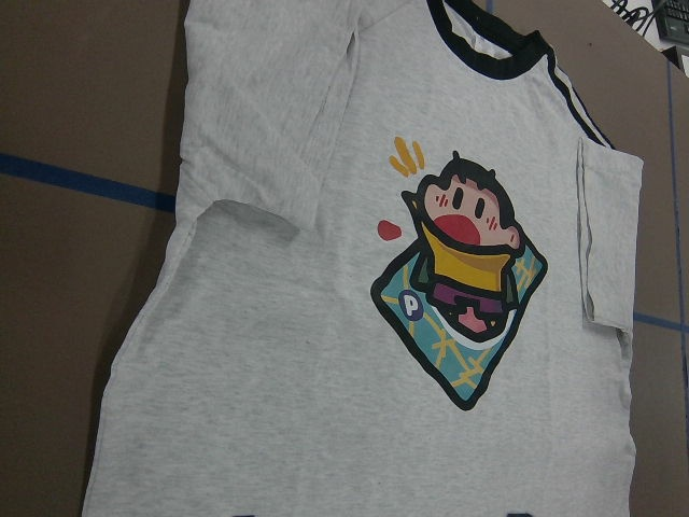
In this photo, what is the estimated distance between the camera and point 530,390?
452 millimetres

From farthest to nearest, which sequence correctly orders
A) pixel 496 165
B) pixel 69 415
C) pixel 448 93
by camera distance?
pixel 496 165, pixel 448 93, pixel 69 415

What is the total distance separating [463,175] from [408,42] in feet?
0.39

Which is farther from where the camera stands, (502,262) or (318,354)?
(502,262)

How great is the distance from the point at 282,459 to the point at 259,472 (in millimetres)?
16

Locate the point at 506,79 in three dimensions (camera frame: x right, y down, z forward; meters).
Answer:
(0.159, -0.178, 0.489)

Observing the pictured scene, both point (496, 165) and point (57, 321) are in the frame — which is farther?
point (496, 165)

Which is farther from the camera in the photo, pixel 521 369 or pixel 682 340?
pixel 682 340

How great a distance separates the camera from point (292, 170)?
323 mm

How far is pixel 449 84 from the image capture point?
0.44 meters

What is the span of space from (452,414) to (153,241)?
259 mm

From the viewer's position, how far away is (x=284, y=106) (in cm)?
34.0

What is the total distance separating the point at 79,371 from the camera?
25.3 cm

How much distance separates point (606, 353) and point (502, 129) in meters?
0.26

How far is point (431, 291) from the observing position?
0.40m

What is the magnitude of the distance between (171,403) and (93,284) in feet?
0.25

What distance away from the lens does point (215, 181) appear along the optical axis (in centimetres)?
29.5

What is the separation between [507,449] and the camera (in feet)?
1.39

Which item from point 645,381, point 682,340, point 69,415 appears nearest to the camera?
point 69,415

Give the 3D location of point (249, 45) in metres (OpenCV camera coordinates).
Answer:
(-0.063, -0.142, 0.331)

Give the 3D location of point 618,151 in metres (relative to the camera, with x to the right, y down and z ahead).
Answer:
(0.320, -0.128, 0.584)

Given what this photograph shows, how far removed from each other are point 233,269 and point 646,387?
1.689 ft

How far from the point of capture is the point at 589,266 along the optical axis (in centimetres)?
52.8
